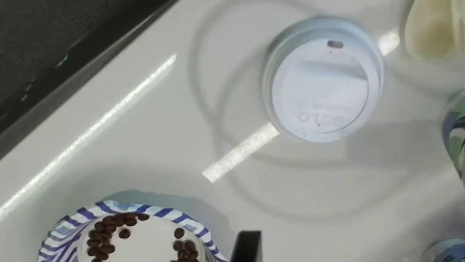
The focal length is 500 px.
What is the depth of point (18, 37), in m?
1.212
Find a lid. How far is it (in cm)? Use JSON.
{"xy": [324, 61], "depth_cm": 34.5}
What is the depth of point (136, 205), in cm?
36.4
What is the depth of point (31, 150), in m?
0.370
